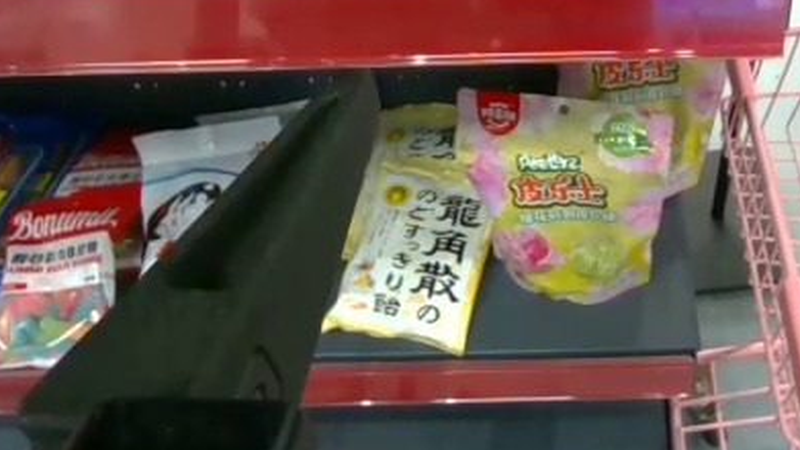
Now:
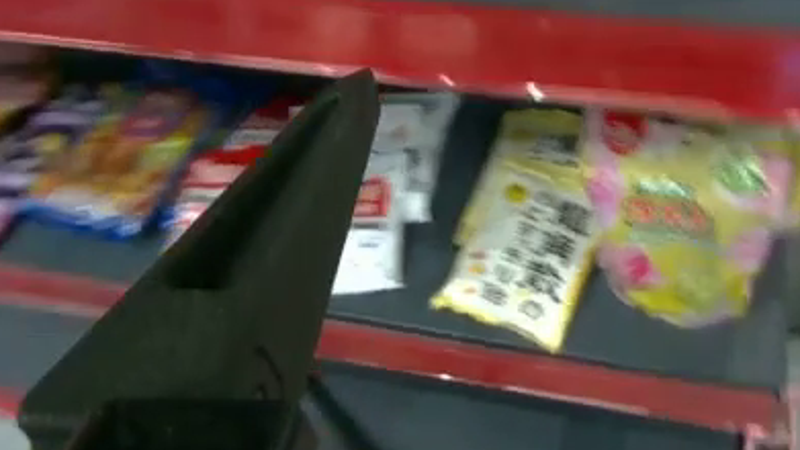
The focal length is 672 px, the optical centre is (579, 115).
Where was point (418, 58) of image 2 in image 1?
[227, 41]
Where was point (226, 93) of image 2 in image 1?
[54, 130]
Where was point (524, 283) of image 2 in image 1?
[418, 288]
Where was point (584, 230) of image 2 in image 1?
[473, 221]
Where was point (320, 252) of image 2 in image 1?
on the gripper
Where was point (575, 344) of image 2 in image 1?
[478, 342]
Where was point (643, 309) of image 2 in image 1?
[546, 293]
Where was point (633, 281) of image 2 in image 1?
[531, 265]
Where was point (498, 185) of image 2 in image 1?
[378, 189]
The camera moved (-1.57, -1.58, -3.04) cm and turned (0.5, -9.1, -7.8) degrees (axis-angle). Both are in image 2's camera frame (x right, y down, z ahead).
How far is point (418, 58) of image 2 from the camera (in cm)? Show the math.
Match in image 1: (227, 41)
Lens distortion: small
With the camera's turn undone = (227, 41) rotated by (-0.5, 9.1, 7.8) degrees = (365, 14)
Disparity in x = 365 - 418 = -53 px
Pixels from centre = 365 - 579 = -214 px
Depth = (focal length * move right - pixels from centre * move ahead) / disparity = (672 * (-1.57) - (-214) * (-3.04)) / (-53) = (-1055.04 - 650.56) / (-53) = -1705.6 / (-53) = 32.2 cm
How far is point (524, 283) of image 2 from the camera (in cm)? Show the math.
Match in image 1: (418, 288)
Lens distortion: small
With the camera's turn undone = (418, 288) rotated by (-0.5, 9.1, 7.8) degrees = (505, 274)
Disparity in x = 505 - 524 = -19 px
Pixels from centre = 505 - 579 = -74 px
Depth = (focal length * move right - pixels from centre * move ahead) / disparity = (672 * (-1.57) - (-74) * (-3.04)) / (-19) = (-1055.04 - 224.96) / (-19) = -1280 / (-19) = 67.4 cm
